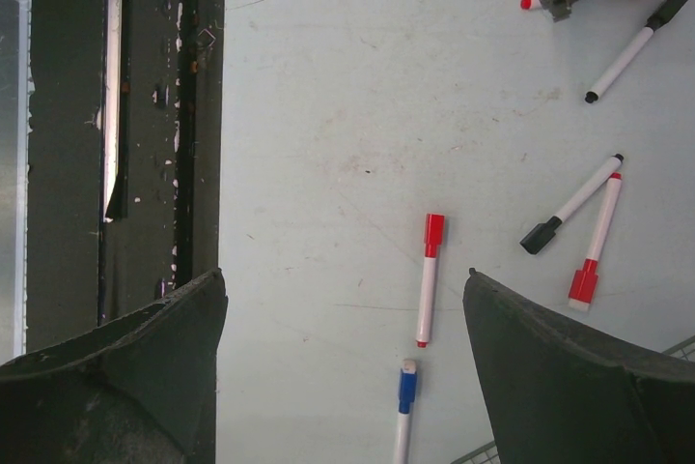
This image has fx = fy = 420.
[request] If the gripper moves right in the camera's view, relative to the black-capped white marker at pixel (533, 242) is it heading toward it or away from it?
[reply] Toward it
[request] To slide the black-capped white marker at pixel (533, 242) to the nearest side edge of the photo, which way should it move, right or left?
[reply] Right
